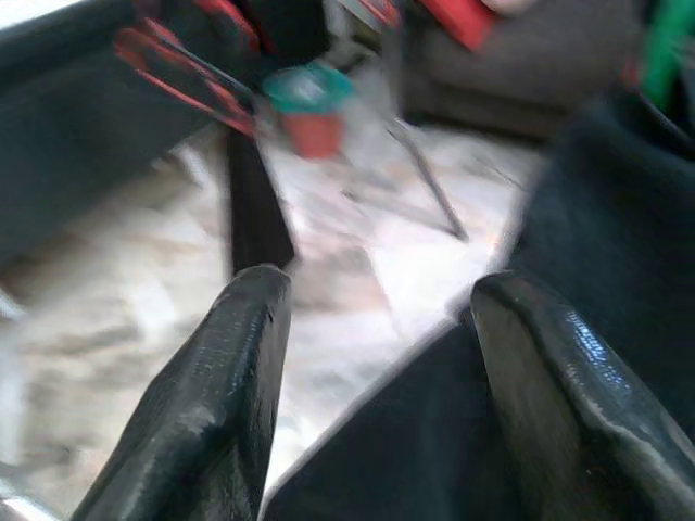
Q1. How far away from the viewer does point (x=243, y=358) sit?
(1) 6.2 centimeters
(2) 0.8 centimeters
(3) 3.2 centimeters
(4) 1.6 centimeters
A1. 1

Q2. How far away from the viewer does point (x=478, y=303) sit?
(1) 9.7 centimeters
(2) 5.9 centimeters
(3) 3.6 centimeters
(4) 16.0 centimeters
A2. 1

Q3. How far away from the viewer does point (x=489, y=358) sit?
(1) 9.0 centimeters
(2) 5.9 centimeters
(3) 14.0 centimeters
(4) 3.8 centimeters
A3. 1

